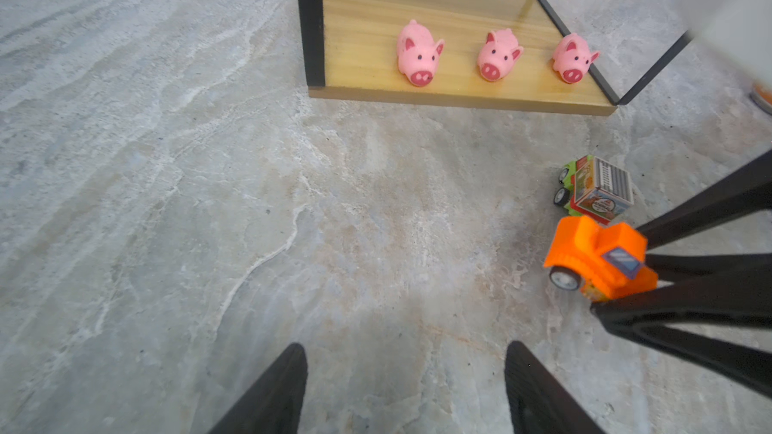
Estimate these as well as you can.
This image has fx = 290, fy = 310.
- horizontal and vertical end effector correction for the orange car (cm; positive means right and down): 8.1, -0.9
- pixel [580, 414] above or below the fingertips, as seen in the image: below
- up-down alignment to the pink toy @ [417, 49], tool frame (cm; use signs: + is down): -7.9
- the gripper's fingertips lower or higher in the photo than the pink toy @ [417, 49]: lower
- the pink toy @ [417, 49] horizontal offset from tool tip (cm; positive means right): 1.1
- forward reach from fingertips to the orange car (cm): 3.5
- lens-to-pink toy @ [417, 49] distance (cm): 21.4
